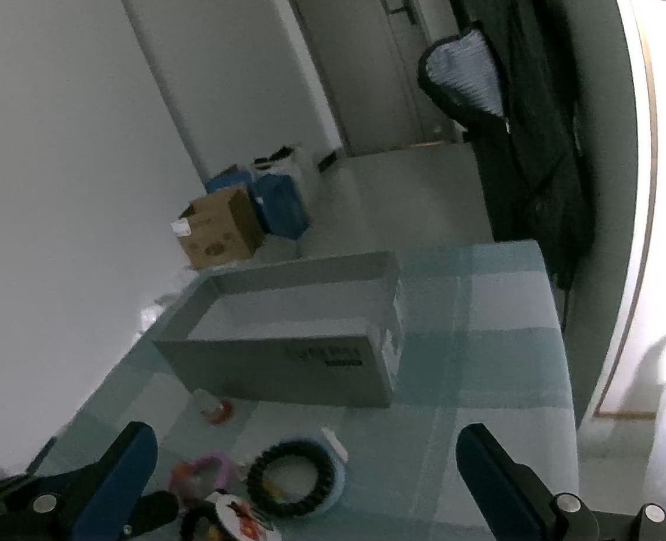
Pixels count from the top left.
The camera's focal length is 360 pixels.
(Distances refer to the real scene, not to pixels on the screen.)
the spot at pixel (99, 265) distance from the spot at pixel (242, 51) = 141 cm.
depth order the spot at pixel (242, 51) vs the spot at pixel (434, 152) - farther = The spot at pixel (434, 152).
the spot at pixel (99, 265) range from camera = 99 cm.
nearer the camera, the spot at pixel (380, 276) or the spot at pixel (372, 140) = The spot at pixel (380, 276).
